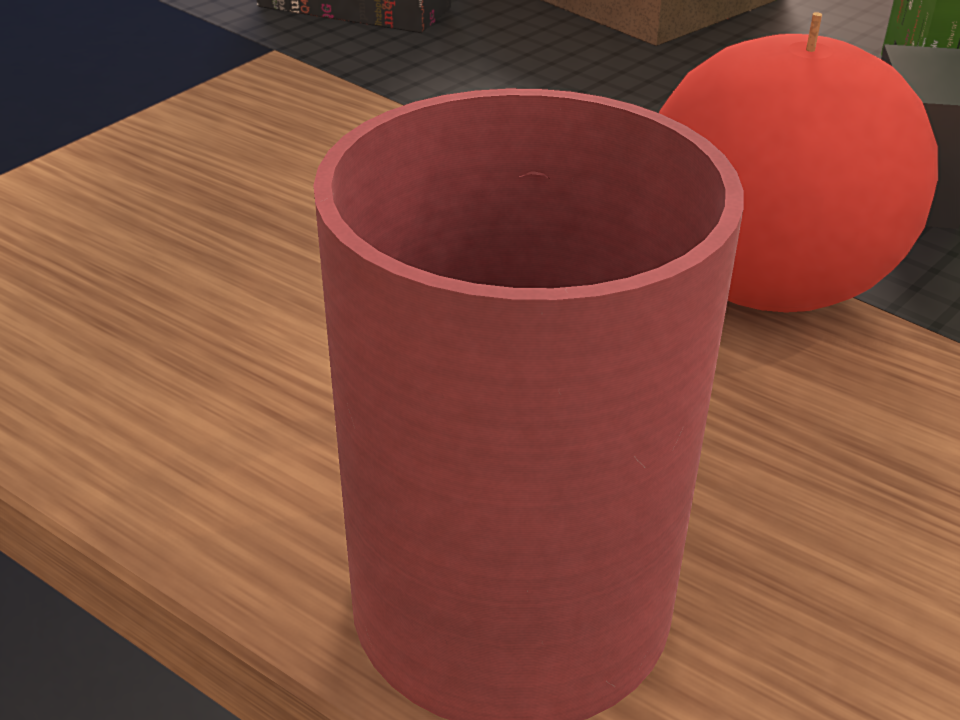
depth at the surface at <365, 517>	8 inches
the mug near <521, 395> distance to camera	7 inches
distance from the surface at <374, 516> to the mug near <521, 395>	2 inches
